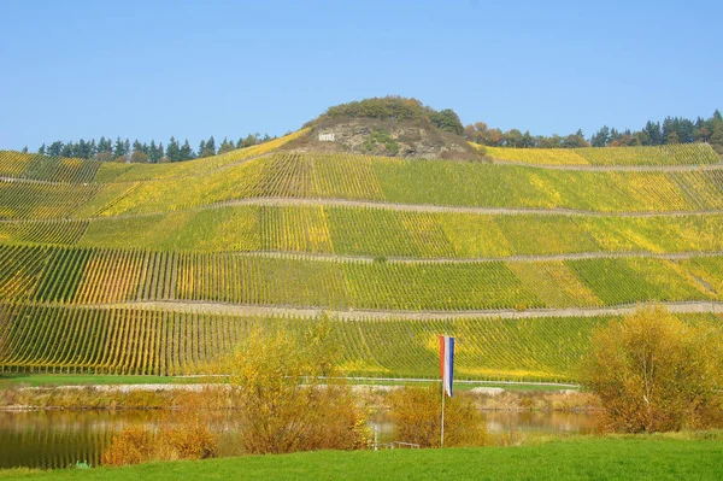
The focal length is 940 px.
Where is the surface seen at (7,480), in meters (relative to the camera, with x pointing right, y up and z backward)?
(-9.80, -6.65, -25.92)

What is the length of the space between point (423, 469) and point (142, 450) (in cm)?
1201

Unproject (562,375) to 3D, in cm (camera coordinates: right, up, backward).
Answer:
(1586, -1067, -7394)

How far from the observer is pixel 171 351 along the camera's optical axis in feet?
228

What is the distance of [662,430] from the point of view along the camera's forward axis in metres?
39.9

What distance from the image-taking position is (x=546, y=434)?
4259 centimetres

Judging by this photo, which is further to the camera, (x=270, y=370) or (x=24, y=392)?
(x=24, y=392)

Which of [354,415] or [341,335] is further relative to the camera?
[341,335]

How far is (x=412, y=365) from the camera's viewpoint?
73.6 m

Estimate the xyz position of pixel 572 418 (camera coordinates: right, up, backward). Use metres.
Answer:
(12.99, -10.96, -57.47)

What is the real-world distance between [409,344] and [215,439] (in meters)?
46.2

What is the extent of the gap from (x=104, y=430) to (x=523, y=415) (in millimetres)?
27216

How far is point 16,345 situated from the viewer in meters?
65.3

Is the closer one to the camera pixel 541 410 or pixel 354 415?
pixel 354 415

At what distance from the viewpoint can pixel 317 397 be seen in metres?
34.6

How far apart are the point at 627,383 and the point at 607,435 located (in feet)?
16.1

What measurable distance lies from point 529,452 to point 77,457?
1883 cm

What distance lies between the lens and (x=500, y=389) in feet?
209

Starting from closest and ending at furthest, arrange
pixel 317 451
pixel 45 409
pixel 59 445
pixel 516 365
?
pixel 317 451
pixel 59 445
pixel 45 409
pixel 516 365

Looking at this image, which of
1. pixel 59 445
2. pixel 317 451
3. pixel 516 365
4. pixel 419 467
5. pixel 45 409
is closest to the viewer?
pixel 419 467

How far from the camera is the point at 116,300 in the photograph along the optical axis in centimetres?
7819

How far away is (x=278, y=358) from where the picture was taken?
34188 mm

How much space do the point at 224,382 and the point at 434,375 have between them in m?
34.1
